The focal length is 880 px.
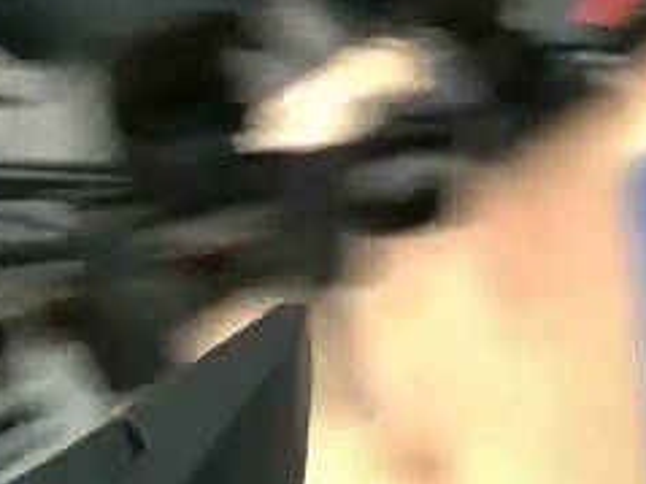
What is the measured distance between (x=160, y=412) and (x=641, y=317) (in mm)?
391

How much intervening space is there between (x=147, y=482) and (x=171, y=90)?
22.9cm

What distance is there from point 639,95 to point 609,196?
0.231ft

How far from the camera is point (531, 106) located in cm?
54.0

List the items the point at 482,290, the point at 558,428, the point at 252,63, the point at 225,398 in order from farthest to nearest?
the point at 482,290 → the point at 558,428 → the point at 252,63 → the point at 225,398

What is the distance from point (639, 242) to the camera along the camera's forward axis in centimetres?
45.3

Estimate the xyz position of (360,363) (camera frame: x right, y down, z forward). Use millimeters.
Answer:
(24, 73, 537)

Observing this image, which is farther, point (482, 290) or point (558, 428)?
point (482, 290)

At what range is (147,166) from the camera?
28.7 cm

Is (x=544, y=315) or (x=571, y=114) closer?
(x=544, y=315)

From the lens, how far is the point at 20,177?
0.564m

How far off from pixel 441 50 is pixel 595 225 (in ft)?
0.487

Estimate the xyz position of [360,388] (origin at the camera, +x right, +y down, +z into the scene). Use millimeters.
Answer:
(23, 85, 526)

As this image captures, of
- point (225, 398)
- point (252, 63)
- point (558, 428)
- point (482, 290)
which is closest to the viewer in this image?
point (225, 398)

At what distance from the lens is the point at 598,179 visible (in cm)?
49.1

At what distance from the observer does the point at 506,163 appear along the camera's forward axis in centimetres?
54.8

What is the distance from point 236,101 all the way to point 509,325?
0.249 meters

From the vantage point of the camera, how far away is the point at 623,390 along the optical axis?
0.413m

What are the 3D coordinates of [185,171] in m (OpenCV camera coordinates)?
(-0.044, -0.023, 0.288)

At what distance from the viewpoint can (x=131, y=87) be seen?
281 mm

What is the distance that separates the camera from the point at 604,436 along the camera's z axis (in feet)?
1.336
